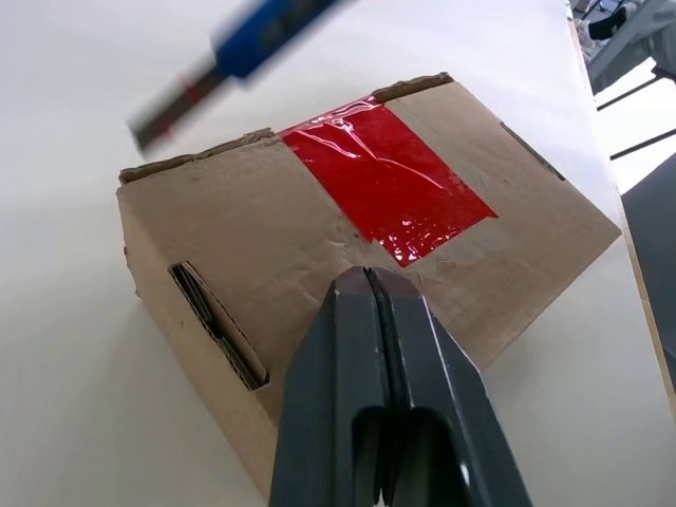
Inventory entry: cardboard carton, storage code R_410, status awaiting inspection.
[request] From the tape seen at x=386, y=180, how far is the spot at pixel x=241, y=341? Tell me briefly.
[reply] Just about 2.7 inches.
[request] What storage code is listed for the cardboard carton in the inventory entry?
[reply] R_410
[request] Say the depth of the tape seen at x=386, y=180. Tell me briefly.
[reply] It's roughly 5.2 inches from the lens.
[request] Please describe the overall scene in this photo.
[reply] A brown cardboard box with a strip of shiny red tape rests on a white tabletop, beneath the dark jaws of a gripper. A blurred blue object with a dark tip and red markings appears at the upper left. Part of the floor and some dark furniture are visible beyond the table's edge on the right.
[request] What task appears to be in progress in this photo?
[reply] Possibly opening or sealing a box
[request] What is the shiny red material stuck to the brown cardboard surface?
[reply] Red adhesive tape
